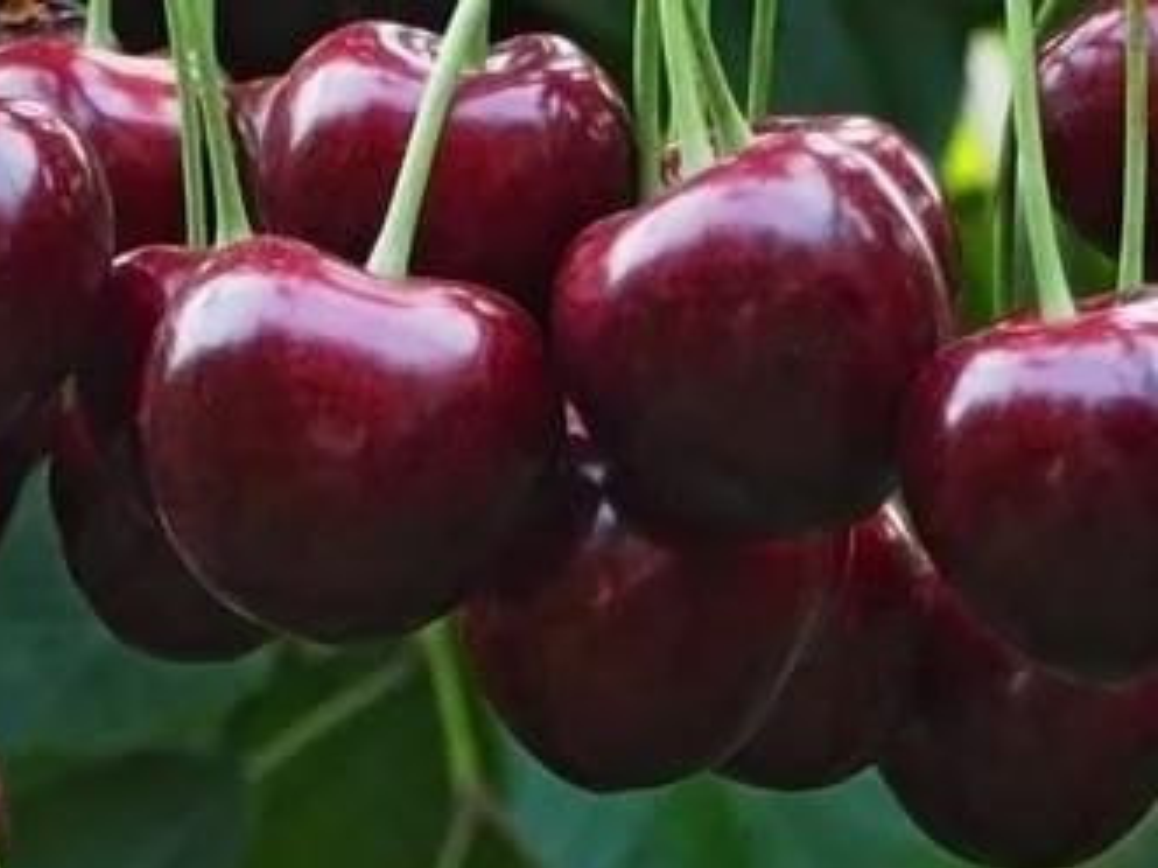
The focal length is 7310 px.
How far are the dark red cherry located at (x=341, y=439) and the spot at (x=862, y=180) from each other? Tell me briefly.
Best guess: 38 mm.
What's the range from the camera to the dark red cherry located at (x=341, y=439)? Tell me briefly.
Roughly 476 mm from the viewpoint.
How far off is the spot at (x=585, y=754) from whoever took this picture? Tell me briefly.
Around 500 mm.
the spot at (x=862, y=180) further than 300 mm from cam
yes
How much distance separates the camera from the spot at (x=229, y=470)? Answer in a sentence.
The depth is 476 mm.
